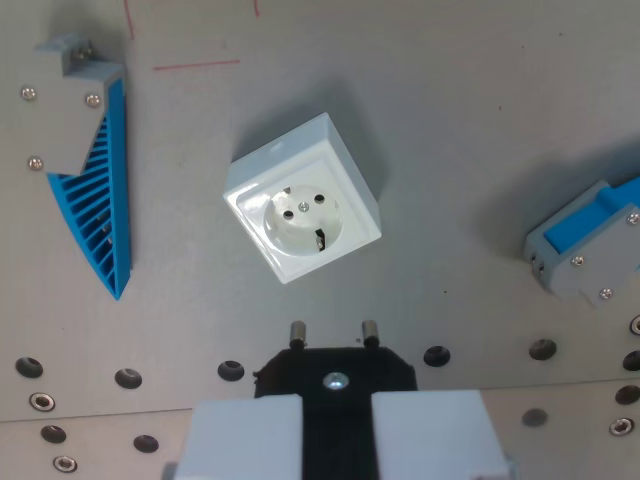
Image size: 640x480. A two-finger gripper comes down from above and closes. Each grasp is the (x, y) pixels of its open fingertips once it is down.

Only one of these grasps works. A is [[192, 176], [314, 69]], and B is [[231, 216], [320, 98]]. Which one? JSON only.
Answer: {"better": "B", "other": "slips"}

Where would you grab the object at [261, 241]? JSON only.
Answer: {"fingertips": [[239, 228], [372, 159]]}

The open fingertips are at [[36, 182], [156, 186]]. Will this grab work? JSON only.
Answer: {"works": true}

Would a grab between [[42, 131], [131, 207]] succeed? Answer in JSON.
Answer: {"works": false, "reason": "finger_hits_object"}

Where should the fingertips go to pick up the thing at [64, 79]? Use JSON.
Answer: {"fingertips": [[22, 164], [155, 171]]}

